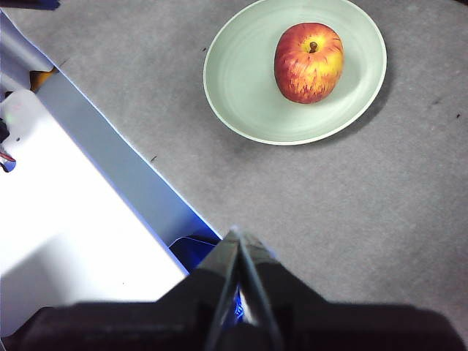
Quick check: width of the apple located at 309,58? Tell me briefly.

The estimated width of the apple located at 309,58 is 6.8 centimeters.

